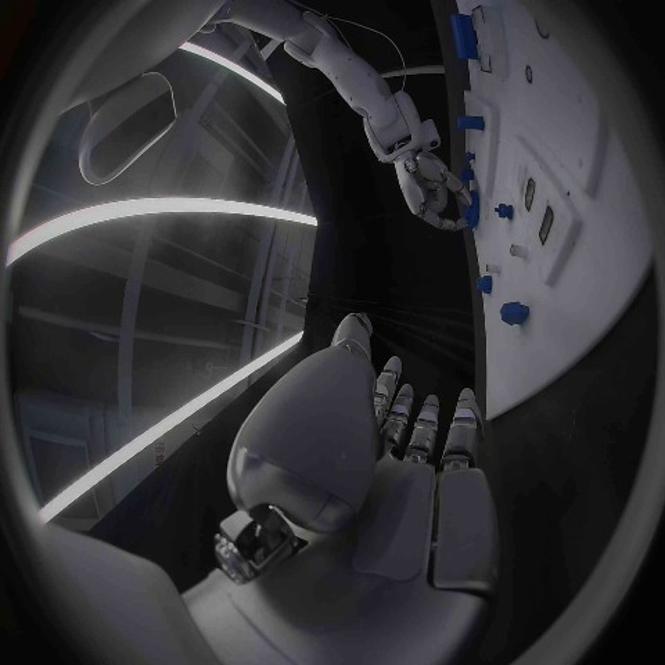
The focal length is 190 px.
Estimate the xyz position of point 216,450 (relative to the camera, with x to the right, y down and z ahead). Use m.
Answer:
(-0.548, 0.438, 0.716)

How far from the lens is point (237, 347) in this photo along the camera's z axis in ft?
7.60

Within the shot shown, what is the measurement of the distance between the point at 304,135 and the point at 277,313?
2156 mm

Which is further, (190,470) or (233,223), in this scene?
(233,223)

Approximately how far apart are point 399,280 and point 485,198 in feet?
3.36

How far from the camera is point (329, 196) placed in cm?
143.4

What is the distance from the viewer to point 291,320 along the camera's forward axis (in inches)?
125.18

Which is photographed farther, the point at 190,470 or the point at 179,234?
the point at 179,234

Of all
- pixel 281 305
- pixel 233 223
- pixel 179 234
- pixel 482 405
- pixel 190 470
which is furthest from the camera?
pixel 281 305

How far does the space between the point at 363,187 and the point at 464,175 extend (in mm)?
1199

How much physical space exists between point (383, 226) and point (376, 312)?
55.0cm

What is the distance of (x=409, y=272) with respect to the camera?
1.16 metres

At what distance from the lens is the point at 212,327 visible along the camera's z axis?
78.77 inches

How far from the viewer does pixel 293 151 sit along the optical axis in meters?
2.80

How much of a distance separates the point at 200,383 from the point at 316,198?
2051mm

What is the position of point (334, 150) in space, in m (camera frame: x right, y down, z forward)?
(-0.002, -1.046, 1.117)

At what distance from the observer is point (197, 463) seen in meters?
0.64

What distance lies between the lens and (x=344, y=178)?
1.26 meters

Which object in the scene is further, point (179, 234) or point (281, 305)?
point (281, 305)

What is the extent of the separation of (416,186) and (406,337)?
85.4 centimetres

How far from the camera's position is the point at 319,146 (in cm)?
113.3

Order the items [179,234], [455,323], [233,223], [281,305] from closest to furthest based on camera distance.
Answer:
[455,323] < [179,234] < [233,223] < [281,305]

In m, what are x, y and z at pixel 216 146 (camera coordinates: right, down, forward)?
(-1.459, -1.853, 1.632)
